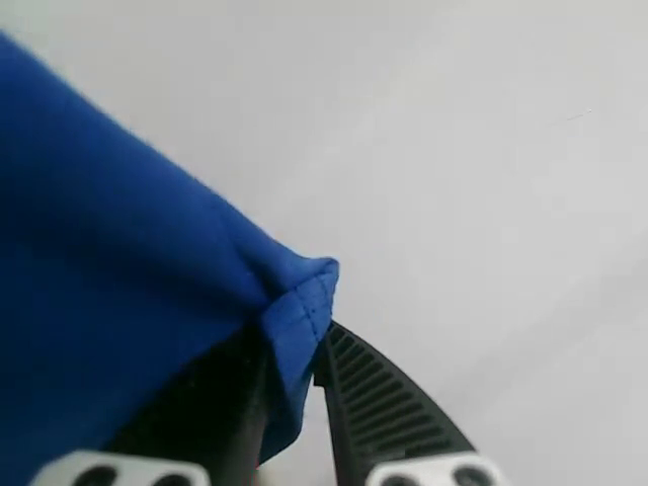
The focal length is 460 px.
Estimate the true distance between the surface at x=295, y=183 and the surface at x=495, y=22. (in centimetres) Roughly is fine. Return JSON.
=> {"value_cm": 27}
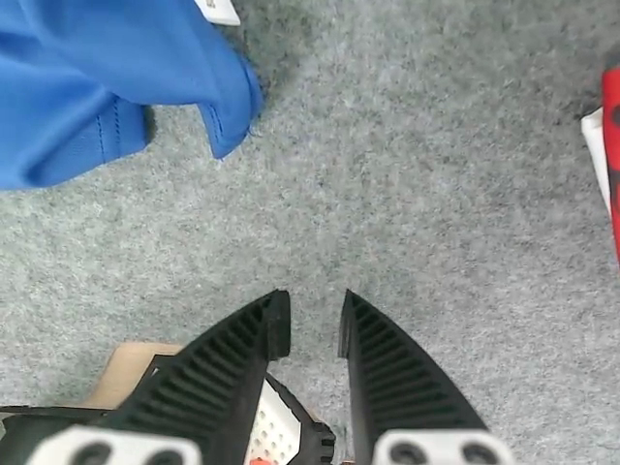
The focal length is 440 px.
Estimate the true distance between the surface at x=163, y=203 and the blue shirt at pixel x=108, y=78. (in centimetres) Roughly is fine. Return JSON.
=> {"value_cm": 8}
